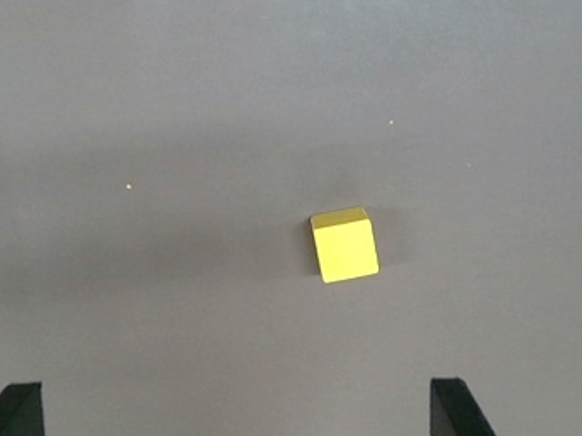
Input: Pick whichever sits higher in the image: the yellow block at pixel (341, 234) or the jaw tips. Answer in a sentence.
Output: In the image, the yellow block at pixel (341, 234) appears higher than the jaw tips.
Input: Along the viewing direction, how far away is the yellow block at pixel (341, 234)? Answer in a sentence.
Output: It's 56.4 centimetres away.
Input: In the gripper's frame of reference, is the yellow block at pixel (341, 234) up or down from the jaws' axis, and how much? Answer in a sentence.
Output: For the arm to point straight at the yellow block at pixel (341, 234), its up/down shift in the gripper's own frame is 5.6 centimetres down.
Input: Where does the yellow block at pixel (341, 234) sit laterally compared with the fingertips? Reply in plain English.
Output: 6.7 centimetres right to line up with the yellow block at pixel (341, 234).
